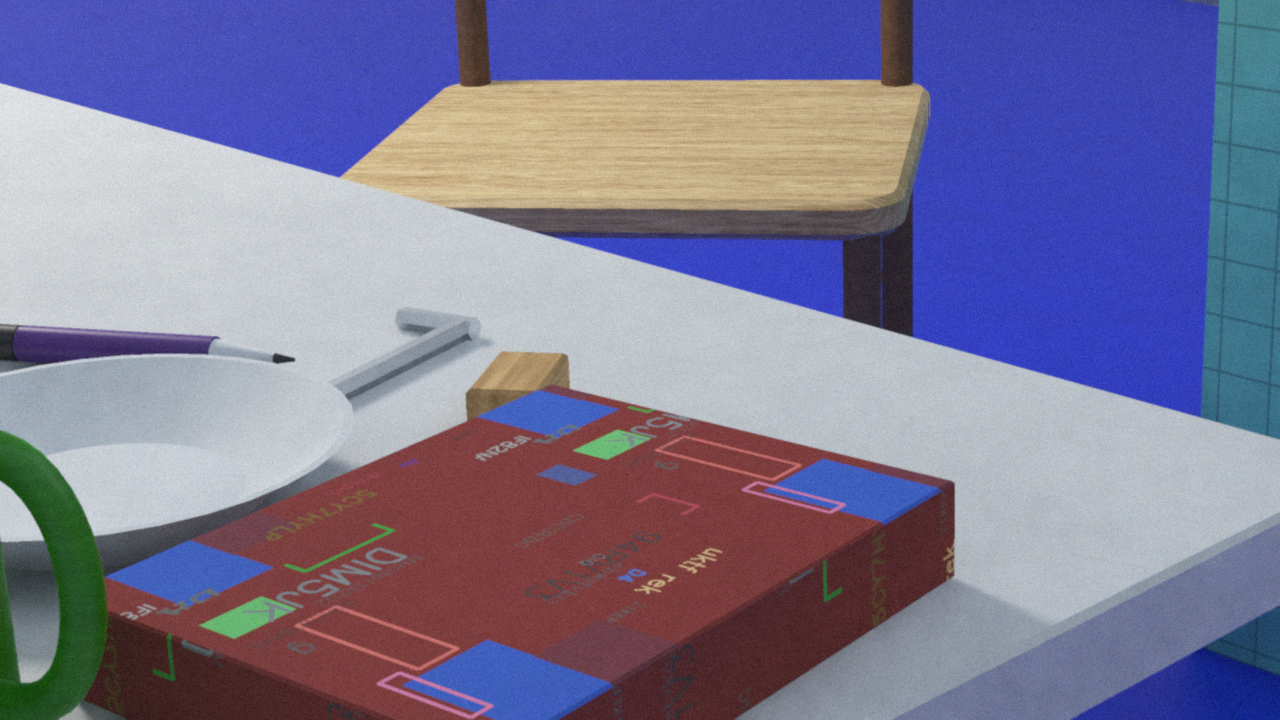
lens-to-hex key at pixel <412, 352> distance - 78.6 centimetres
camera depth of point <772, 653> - 54.4 centimetres
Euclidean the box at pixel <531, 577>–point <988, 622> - 12.0 centimetres
